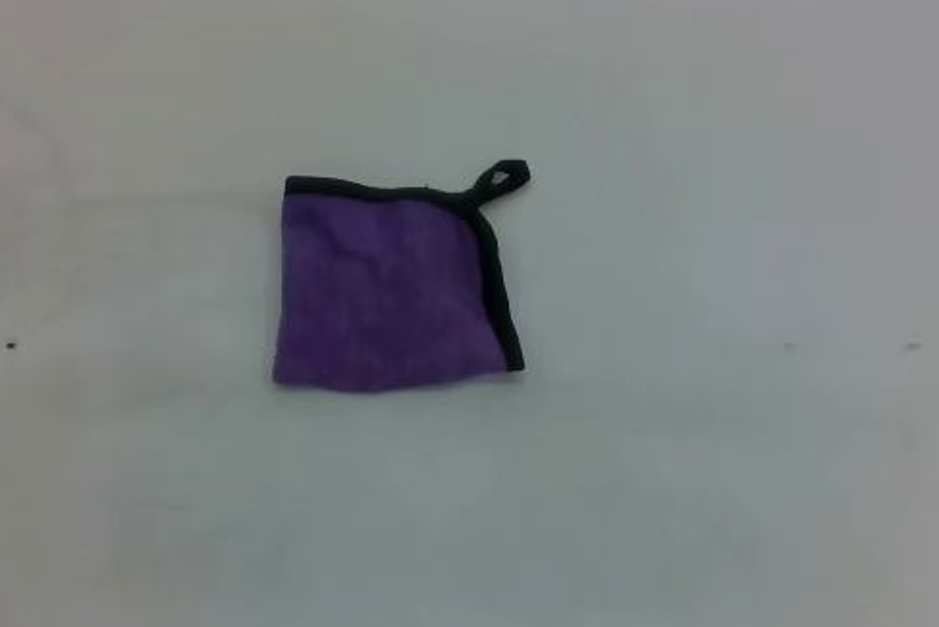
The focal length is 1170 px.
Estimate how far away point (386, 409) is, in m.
0.546
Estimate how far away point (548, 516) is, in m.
0.521
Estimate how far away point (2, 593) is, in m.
0.500
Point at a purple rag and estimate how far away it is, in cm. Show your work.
Position in the image: (396, 301)
Edge pixels: (284, 275), (502, 275)
Apparent size = 502 − 284 = 218 px
Actual size ≈ 10.6 cm
Depth = focal length × actual size / apparent size = 1170 × 10.6 / 218 = 56.9 cm
